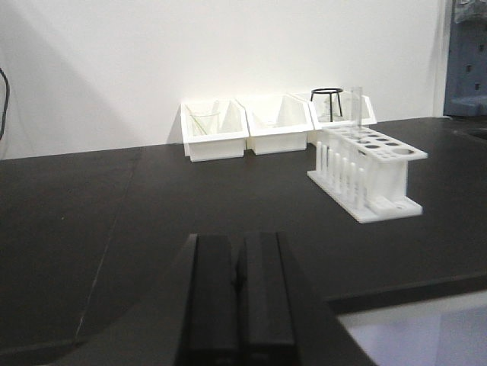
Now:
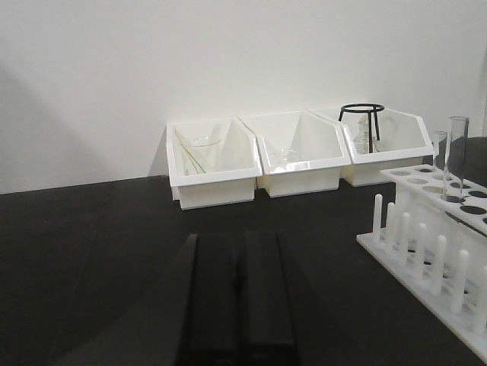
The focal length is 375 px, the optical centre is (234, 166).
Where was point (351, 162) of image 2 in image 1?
[314, 128]
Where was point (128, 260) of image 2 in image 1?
[155, 185]
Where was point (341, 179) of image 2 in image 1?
[308, 143]
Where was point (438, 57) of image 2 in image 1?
[393, 53]
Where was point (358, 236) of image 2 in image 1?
[308, 172]
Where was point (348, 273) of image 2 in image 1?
[297, 189]
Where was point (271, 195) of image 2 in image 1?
[256, 153]
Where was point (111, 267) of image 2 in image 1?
[145, 189]
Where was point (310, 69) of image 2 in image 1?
[291, 62]
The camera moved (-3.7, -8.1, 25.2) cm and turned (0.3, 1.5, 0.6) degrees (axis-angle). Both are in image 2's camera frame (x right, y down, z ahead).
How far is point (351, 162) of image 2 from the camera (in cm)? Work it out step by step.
Same point in image 1: (314, 128)
Lens distortion: small
Without the rotation = (314, 128) rotated by (-0.3, -1.5, -0.6) degrees = (303, 129)
Disparity in x = 303 − 351 = -48 px
Pixels from centre = 303 − 234 = 69 px
Depth = (focal length × move right − pixels from centre × move ahead) ÷ disparity = (375 × (-3.7) − 69 × 25.2) ÷ (-48) = (-1387.5 − 1738.8) ÷ (-48) = -3126.3 ÷ (-48) = 65.1 cm
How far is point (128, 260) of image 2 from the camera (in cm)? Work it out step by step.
Same point in image 1: (155, 185)
Lens distortion: small
Without the rotation = (155, 185) rotated by (-0.3, -1.5, -0.6) degrees = (145, 188)
Disparity in y = 188 − 260 = -72 px
Pixels from centre = 188 − 166 = 22 px
Depth = (focal length × move down − pixels from centre × move ahead) ÷ disparity = (375 × (-8.1) − 22 × 25.2) ÷ (-72) = (-3037.5 − 554.4) ÷ (-72) = -3591.9 ÷ (-72) = 49.9 cm
